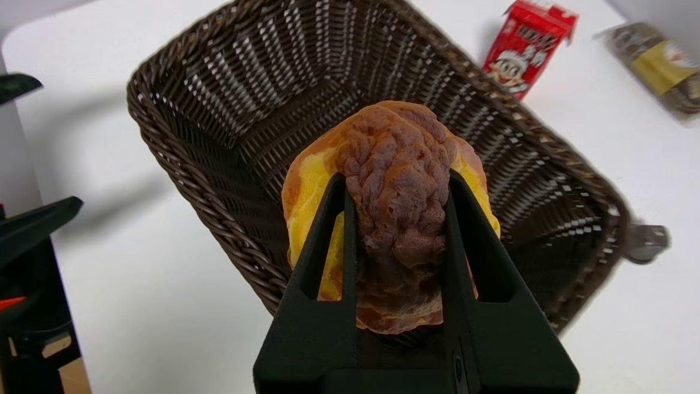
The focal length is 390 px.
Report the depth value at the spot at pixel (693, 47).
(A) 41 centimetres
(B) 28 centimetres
A
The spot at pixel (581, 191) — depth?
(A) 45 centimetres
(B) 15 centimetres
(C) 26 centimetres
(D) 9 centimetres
C
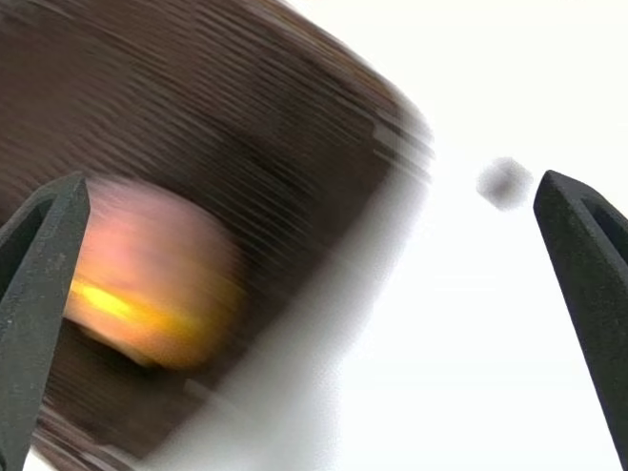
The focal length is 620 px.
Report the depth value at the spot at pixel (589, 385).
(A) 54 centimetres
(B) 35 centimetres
B
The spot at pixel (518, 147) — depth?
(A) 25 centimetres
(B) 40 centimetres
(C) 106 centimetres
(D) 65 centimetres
B
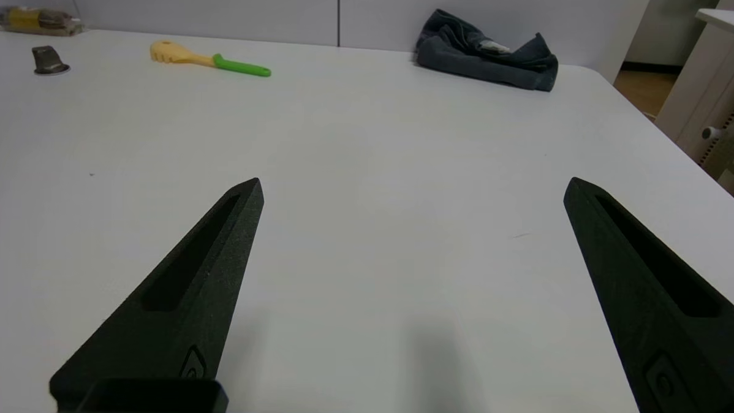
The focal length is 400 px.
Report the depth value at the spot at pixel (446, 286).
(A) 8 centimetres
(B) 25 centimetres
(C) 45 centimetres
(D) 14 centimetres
B
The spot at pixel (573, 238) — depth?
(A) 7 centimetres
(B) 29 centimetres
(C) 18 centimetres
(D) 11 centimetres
B
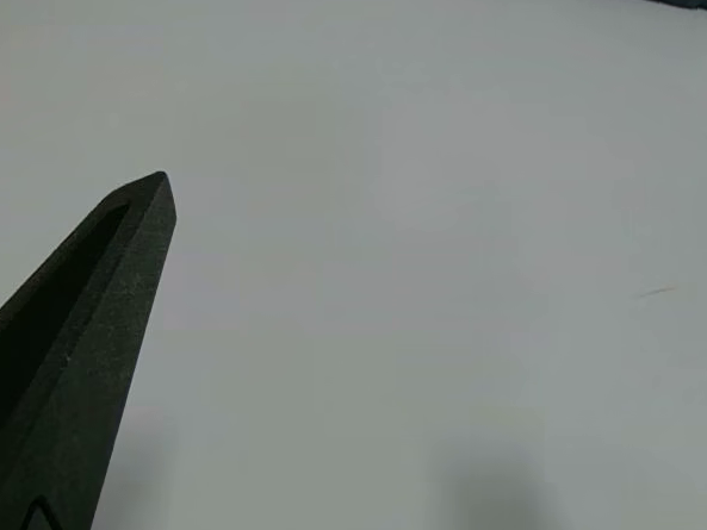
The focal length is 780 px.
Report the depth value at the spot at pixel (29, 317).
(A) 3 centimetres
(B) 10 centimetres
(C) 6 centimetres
B
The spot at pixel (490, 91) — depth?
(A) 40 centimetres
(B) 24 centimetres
A
